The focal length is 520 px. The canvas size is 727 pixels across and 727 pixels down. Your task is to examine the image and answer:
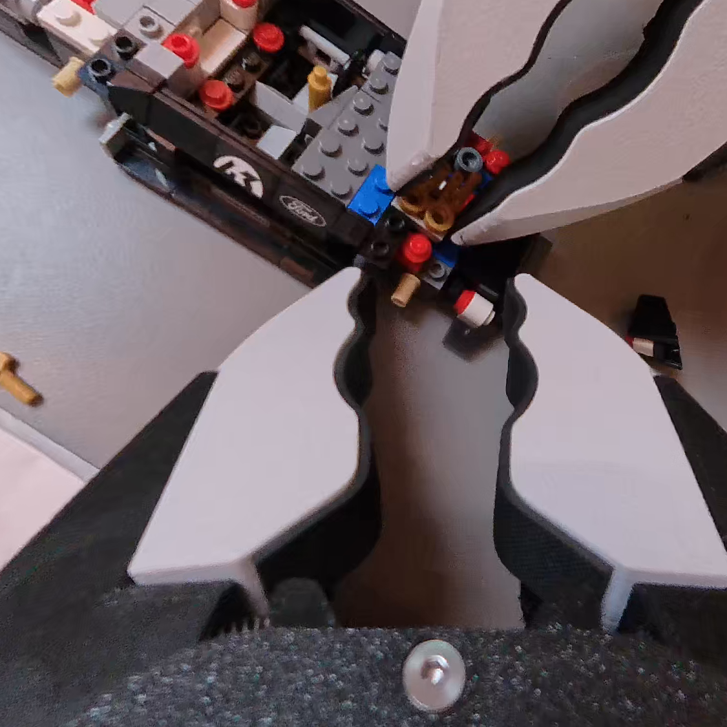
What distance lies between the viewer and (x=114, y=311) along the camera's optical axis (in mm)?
139

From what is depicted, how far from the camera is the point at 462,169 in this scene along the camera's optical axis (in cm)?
12.8

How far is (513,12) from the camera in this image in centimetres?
8.7

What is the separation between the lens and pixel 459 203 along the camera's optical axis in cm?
13.0

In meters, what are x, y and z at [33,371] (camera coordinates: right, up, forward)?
(-0.074, 0.000, 0.135)

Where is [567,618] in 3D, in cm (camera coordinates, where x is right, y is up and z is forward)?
(2.3, -2.8, 5.7)

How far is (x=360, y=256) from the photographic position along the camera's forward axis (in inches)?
5.49

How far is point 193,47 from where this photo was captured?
0.407ft

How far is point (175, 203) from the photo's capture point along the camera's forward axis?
0.476 ft

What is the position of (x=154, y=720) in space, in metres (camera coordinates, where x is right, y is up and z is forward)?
(-0.017, -0.031, 0.052)

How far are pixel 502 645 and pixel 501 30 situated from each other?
0.098 metres

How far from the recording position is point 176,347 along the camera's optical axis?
14.1 centimetres

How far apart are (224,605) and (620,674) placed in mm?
43

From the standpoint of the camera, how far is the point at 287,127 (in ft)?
0.442
